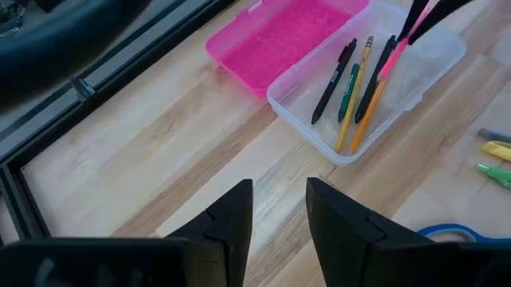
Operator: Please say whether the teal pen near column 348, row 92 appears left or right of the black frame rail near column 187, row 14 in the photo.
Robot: Right.
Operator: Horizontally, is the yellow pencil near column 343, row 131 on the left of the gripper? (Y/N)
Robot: N.
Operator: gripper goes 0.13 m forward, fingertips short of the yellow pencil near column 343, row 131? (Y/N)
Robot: Y.
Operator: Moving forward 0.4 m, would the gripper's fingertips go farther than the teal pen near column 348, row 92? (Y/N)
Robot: Y.
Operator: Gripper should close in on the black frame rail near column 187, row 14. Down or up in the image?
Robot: Up.
